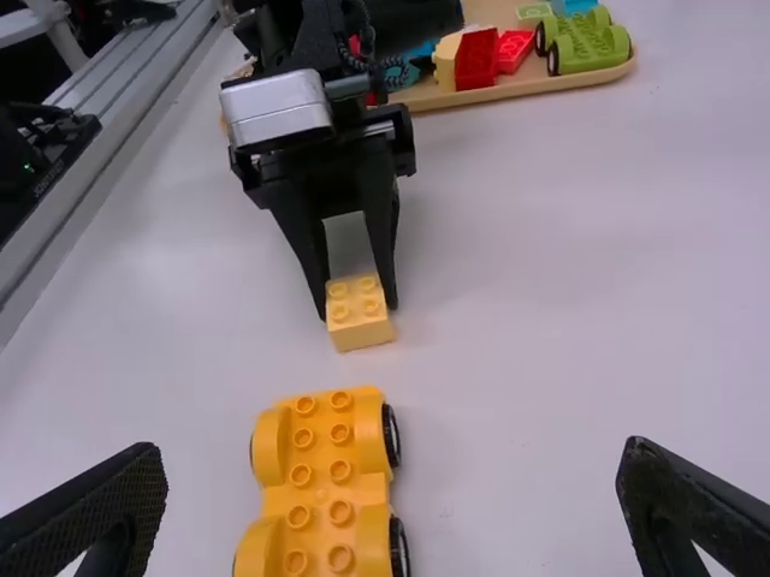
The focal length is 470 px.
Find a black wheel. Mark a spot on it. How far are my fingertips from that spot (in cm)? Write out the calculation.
Where the fingertips would meet: pixel (389, 466), depth: about 9.5 cm
Black wheel: pixel (389, 417), depth: about 19.9 cm
Ahead = object depth - fingertip depth = 19.9 - 9.5 = 10.4 cm
Right of the fingertips: about 0.0 cm
Down from the fingertips: about 1.7 cm
Distance = sqrt(ahead^2 + right^2 + down^2) = sqrt(10.4^2 + 0.0^2 + 1.7^2) = 10.5 cm
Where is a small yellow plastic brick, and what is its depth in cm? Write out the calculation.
Location: (359, 323)
Edge pixels: (349, 278), (365, 347)
Size in the image = sqrt((365 - 349)^2 + (347 - 278)^2) = 71 px
True size: about 3.9 cm
Distance = focal length * true size / size in the image = 470 * 3.9 / 71 = 25.8 cm
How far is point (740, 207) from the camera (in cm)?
27.5
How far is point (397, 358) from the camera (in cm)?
24.8
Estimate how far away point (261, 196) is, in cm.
24.6
